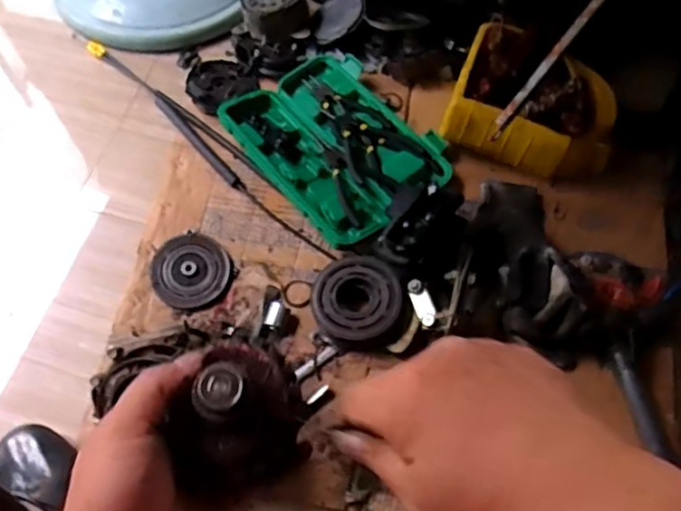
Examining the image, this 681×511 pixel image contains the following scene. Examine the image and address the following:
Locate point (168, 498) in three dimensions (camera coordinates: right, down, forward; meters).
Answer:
(-0.080, 0.113, 0.297)

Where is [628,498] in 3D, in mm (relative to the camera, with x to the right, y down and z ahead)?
(93, 79, 211)

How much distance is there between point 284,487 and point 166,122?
568 mm

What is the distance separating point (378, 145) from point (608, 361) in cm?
41.6

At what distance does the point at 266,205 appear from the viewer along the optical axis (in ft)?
2.99

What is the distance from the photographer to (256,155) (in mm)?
912

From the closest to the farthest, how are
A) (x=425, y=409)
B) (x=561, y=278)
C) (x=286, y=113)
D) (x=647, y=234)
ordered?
(x=425, y=409) < (x=561, y=278) < (x=647, y=234) < (x=286, y=113)

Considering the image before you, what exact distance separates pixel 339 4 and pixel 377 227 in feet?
1.38

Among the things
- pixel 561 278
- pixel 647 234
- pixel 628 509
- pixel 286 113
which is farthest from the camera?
pixel 286 113

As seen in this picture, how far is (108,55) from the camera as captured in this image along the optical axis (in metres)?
1.06

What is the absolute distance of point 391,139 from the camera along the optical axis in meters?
0.94

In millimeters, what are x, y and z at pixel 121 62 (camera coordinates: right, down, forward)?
(-357, -314, 1052)

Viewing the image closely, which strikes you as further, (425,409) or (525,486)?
(425,409)

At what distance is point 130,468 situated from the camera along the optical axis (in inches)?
11.24

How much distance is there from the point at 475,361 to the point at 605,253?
68.1 cm

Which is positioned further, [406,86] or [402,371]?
[406,86]

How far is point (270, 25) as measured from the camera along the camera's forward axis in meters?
1.02

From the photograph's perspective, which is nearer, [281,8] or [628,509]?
[628,509]

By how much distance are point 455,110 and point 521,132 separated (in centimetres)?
8.9

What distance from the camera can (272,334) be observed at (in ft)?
2.70

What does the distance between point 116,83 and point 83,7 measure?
0.17 metres

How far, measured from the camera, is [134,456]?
0.947ft

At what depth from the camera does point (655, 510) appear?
0.21 meters
